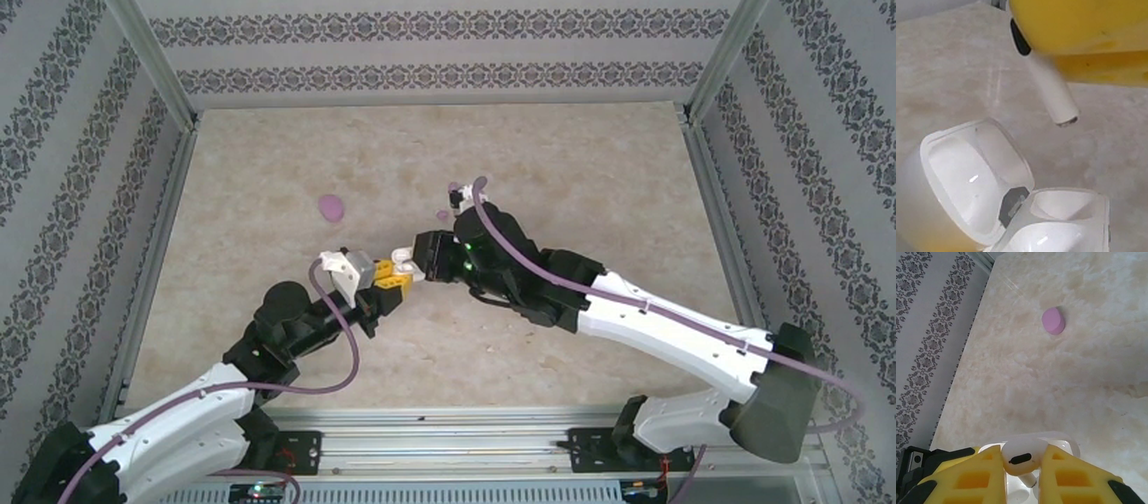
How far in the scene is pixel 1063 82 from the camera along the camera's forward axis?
0.316ft

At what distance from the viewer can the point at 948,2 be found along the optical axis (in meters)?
0.84

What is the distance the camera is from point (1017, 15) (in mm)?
92

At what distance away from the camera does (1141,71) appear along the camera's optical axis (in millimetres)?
103

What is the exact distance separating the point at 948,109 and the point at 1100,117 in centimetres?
18.2

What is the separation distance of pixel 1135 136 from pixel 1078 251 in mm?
485

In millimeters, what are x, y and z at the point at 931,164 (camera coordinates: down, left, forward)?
(6, 15, 79)

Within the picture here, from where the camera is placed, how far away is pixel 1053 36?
0.09 meters

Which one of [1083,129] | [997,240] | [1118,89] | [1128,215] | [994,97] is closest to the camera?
[997,240]

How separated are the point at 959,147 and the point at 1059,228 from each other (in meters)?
0.02

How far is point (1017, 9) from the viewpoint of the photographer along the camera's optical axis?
9.2 centimetres

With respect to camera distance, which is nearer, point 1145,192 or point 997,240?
point 997,240

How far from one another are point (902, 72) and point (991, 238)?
561 millimetres

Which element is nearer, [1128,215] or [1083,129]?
[1128,215]

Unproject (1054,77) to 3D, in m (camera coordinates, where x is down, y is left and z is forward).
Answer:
(-0.010, -0.007, 0.096)

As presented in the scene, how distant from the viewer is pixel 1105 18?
0.08m

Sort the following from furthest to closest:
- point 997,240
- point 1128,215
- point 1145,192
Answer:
point 1145,192 > point 1128,215 > point 997,240

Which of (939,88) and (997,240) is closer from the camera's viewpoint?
(997,240)

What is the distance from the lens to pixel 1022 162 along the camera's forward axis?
4.49 inches

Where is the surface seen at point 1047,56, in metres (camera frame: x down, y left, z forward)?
(-0.014, -0.005, 0.095)

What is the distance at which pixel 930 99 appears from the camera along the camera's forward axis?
1.865ft
